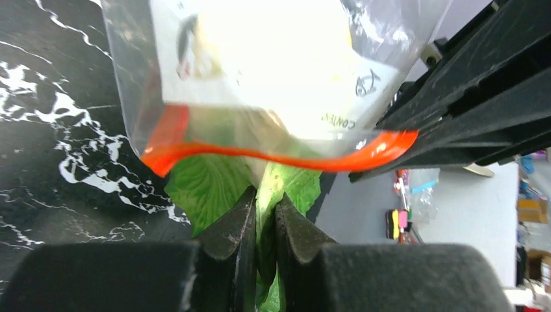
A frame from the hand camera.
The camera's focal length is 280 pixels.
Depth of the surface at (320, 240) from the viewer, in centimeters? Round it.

8 centimeters

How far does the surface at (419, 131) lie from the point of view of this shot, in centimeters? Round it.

11 centimeters

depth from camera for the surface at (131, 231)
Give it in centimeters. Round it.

26 centimeters

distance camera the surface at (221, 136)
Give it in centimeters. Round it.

10 centimeters

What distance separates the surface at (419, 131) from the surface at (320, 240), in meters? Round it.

0.07 meters

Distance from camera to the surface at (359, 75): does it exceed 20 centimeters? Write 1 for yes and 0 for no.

0

